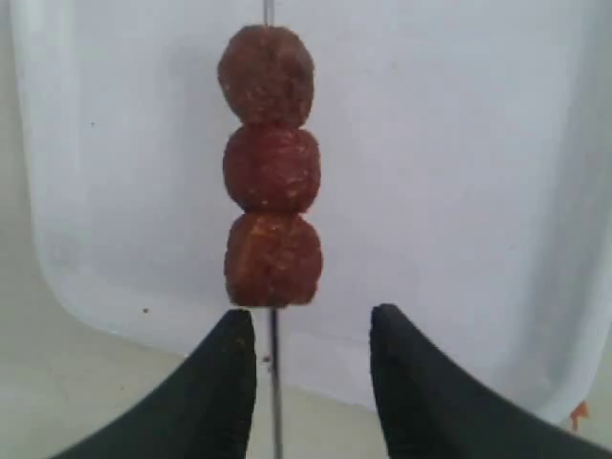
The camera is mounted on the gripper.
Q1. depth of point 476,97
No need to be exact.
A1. ~5 inches.

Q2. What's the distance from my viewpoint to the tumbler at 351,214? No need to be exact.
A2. I can't answer that: there isn't a tumbler in the photo.

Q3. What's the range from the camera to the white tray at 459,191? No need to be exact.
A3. ~5 inches.

